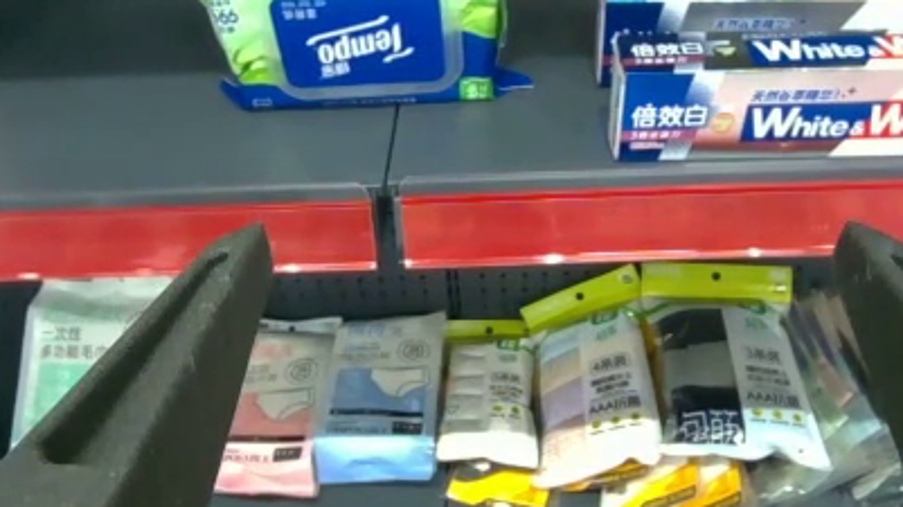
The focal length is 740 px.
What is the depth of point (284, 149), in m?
0.420
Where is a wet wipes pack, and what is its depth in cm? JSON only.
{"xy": [354, 5], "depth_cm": 40.2}
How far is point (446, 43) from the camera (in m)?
0.421
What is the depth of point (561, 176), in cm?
38.4
